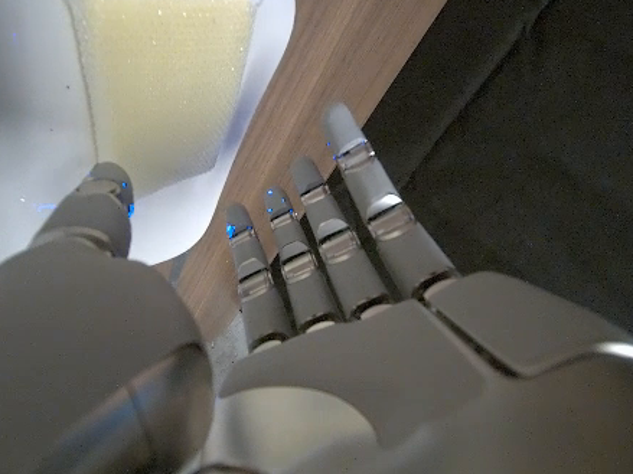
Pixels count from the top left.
> Does the spot at pixel x=198, y=225 appear closer to the camera than the spot at pixel x=457, y=26 in this picture?
yes
> Does the spot at pixel x=421, y=166 appear closer to the camera than the spot at pixel x=512, y=42 in this picture?
no
> Does the spot at pixel x=616, y=419 appear closer to the camera than the spot at pixel x=215, y=301 in this picture?
yes
> Given 1 m, is the spot at pixel x=449, y=212 nearer the camera than that?
yes
